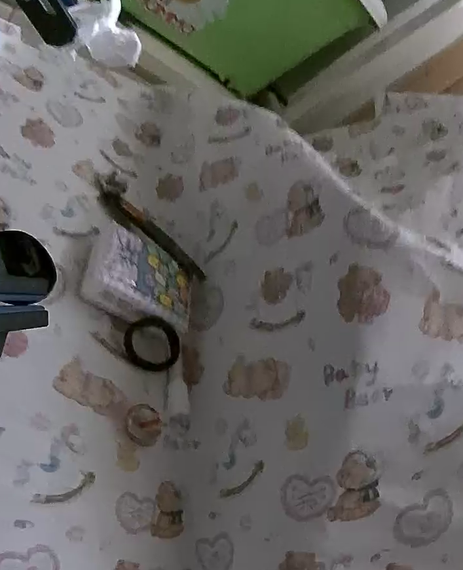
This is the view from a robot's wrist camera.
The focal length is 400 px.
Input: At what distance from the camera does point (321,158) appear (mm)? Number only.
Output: 275
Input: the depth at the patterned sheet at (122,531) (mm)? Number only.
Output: 189
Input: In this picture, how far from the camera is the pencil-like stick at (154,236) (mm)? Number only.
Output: 284
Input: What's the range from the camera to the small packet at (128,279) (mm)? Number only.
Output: 237
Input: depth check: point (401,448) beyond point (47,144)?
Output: No
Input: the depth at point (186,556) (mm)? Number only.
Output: 211
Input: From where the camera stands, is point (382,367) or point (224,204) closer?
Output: point (382,367)
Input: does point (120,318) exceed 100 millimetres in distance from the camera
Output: Yes
